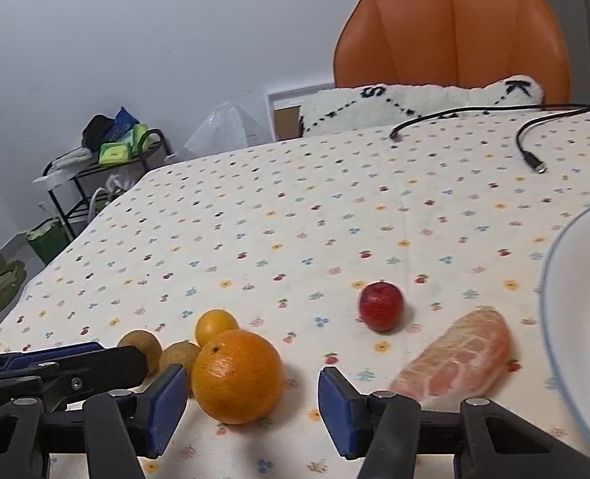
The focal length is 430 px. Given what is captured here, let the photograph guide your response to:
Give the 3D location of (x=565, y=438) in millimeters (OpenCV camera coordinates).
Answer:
(113, 77, 138)

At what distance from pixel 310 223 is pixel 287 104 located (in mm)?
1445

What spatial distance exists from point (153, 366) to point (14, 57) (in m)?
2.242

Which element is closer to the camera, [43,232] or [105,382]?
[105,382]

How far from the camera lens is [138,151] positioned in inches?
67.52

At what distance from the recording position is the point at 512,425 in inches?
3.00

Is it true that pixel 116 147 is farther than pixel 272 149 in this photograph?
Yes

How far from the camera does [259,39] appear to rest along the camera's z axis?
1.582 metres

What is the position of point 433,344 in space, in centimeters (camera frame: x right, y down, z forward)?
(6.6, 4.8, 19.5)

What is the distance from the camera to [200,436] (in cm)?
18.6

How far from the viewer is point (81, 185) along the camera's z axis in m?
1.899

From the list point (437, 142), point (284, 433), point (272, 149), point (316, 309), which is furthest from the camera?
point (272, 149)

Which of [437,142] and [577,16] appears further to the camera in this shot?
[577,16]

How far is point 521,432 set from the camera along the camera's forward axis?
7.3 centimetres

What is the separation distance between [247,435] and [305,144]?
35.6 cm

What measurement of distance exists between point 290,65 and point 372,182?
1418 millimetres

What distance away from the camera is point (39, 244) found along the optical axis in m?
1.899

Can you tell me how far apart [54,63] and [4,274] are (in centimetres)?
132.0

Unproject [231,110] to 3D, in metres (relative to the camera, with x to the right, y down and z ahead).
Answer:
(-0.229, -0.487, 1.575)

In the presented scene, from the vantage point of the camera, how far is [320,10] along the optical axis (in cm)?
148.1

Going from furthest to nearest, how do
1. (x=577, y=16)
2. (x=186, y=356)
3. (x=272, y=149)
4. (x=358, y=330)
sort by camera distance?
(x=577, y=16) → (x=272, y=149) → (x=358, y=330) → (x=186, y=356)

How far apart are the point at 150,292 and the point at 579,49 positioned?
1783mm

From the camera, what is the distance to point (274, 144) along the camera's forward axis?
499mm
